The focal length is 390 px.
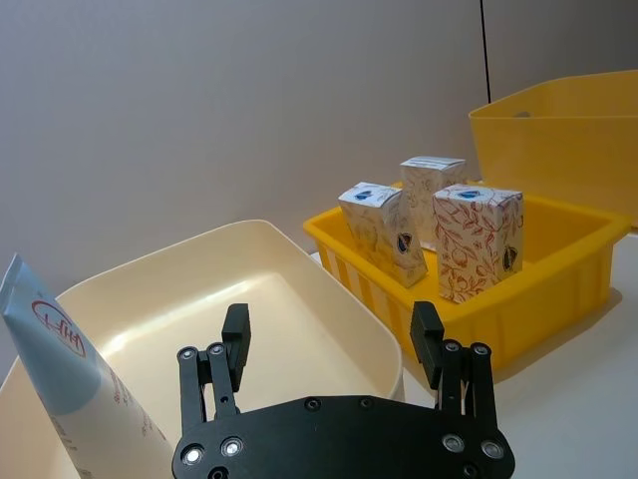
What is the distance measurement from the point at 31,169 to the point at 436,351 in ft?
1.354

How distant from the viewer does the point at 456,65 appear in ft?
1.745

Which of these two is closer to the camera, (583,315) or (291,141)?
(583,315)

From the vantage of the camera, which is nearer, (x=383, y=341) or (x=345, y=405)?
(x=345, y=405)

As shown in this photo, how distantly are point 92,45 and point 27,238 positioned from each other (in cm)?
20.3

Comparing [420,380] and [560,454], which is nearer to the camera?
[560,454]

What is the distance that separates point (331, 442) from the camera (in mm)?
123

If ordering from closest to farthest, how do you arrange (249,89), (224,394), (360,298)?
(224,394)
(360,298)
(249,89)

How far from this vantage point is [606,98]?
0.518m

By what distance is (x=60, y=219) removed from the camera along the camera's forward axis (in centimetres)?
40.3

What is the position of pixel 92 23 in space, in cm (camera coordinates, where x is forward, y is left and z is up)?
(36.3, 21.1, 20.4)

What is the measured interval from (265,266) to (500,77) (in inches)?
17.18

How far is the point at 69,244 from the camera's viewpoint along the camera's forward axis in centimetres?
41.4

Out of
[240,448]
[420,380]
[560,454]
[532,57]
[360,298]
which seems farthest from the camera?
[532,57]

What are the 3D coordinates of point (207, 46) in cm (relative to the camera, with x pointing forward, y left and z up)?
(40.6, 11.5, 20.3)

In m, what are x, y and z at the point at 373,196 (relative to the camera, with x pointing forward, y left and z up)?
(0.358, -0.050, 0.041)

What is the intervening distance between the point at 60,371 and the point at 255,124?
1.107ft

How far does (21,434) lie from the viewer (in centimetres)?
27.7

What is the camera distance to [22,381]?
11.81 inches

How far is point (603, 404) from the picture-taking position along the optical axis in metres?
0.237

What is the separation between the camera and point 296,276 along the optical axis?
1.317 feet

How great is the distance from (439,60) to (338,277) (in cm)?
33.5

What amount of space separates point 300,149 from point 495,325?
1.026 ft
